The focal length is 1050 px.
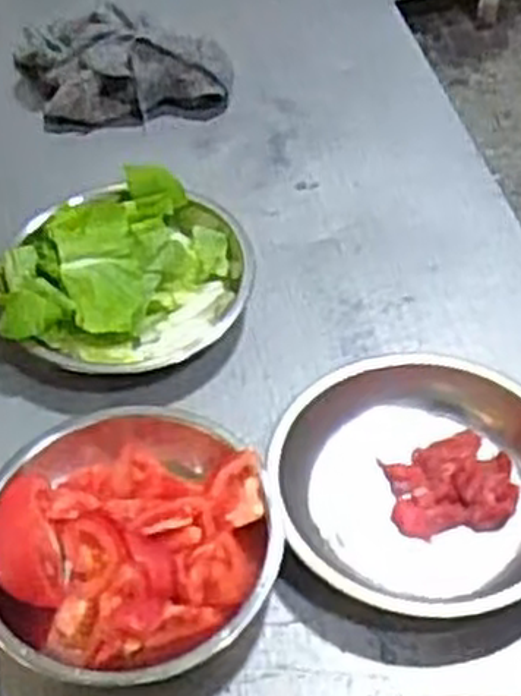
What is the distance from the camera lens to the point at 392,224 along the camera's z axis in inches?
26.74

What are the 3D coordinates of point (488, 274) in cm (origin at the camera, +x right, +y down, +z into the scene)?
(13.4, -4.3, 64.1)

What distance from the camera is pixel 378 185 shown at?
701mm

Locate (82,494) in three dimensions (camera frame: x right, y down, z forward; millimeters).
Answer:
(-89, 74, 523)

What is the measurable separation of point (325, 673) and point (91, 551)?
124 millimetres

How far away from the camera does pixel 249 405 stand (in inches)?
23.12

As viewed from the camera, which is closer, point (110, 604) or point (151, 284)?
point (110, 604)

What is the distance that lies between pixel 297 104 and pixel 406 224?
0.131m

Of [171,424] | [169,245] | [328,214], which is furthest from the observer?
[328,214]

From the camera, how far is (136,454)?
0.548m

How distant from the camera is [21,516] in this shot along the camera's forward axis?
1.646 feet

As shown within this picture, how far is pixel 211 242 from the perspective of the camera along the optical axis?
64.0 centimetres

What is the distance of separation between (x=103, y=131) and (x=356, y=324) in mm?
253

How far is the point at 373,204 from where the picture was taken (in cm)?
69.1

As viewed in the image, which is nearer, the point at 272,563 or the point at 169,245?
the point at 272,563

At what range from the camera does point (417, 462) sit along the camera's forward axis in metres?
0.547

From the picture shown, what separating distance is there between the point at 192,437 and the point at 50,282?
12.5 centimetres

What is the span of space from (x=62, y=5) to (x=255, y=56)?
18.2cm

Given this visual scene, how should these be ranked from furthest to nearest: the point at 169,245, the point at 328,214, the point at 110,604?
the point at 328,214 → the point at 169,245 → the point at 110,604

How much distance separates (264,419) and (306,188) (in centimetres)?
18.7

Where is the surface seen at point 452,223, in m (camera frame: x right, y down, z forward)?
(0.120, -0.078, 0.676)

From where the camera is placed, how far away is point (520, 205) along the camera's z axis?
180.0cm

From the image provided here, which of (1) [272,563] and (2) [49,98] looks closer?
(1) [272,563]
